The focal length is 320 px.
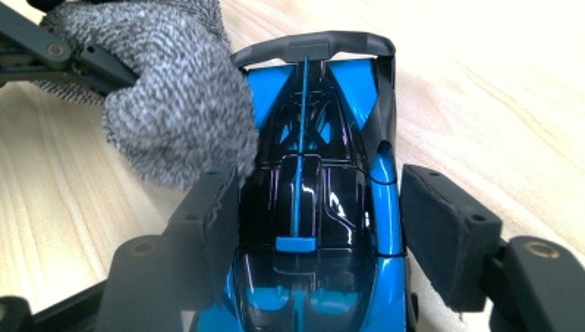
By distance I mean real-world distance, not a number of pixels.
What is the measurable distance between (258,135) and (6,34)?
95 millimetres

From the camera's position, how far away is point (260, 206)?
8.9cm

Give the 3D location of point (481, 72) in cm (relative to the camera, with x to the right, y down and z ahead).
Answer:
(8.9, -4.4, 14.9)

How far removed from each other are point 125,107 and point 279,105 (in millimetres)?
57

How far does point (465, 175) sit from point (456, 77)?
52 millimetres

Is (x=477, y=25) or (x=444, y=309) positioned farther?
(x=477, y=25)

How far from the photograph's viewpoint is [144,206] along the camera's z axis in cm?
14.5

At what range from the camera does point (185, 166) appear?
0.12 metres

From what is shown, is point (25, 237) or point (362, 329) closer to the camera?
point (362, 329)

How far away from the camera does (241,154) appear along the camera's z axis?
11.6cm

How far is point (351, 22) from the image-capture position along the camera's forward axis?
18.0cm

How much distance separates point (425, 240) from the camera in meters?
0.08

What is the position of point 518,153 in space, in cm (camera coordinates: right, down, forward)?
(9.0, -0.5, 12.7)

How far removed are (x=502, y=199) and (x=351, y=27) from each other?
117mm

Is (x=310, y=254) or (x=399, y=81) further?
(x=399, y=81)

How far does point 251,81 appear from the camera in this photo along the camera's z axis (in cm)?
12.0

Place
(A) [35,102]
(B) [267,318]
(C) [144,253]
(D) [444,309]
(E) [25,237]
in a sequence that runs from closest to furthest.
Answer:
(C) [144,253]
(B) [267,318]
(D) [444,309]
(E) [25,237]
(A) [35,102]

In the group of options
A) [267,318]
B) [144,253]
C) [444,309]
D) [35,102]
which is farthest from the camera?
[35,102]

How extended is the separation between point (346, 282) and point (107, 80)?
0.395ft

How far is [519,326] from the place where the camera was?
0.181ft

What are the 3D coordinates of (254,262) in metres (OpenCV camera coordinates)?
(-0.010, 0.026, 0.085)

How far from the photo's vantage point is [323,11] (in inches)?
7.45

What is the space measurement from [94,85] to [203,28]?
0.171 feet
